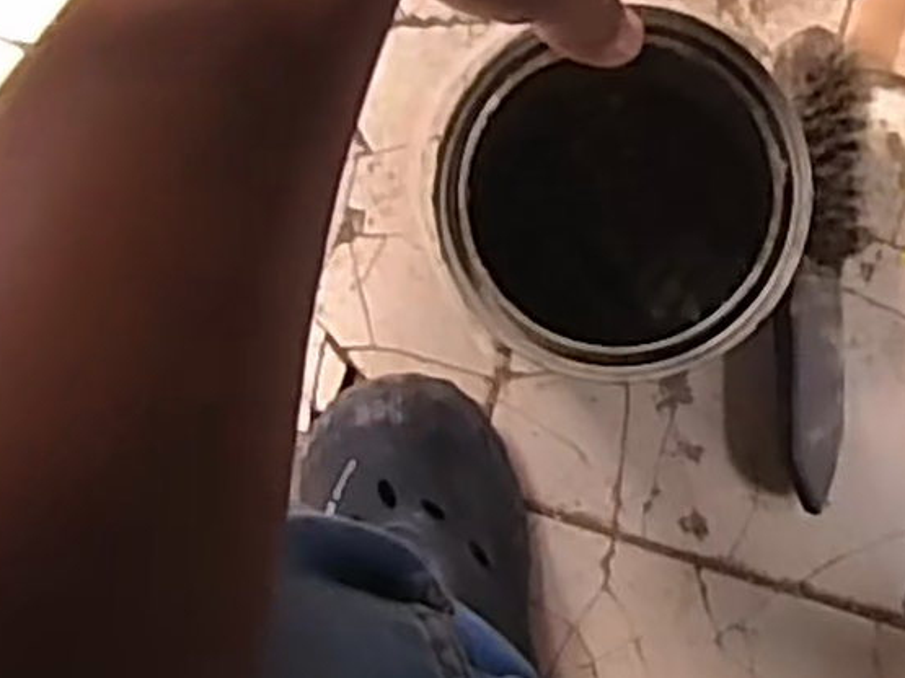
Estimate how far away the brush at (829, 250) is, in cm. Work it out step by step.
Edge pixels: (823, 29), (823, 510)
True span parallel to the image plane ≈ 24.4 cm
Span in pixels = 510 - 29 = 481 px
Focal length ≈ 1230 px
Depth = focal length × true span / span in pixels = 1230 × 24.4 / 481 = 62.4 cm
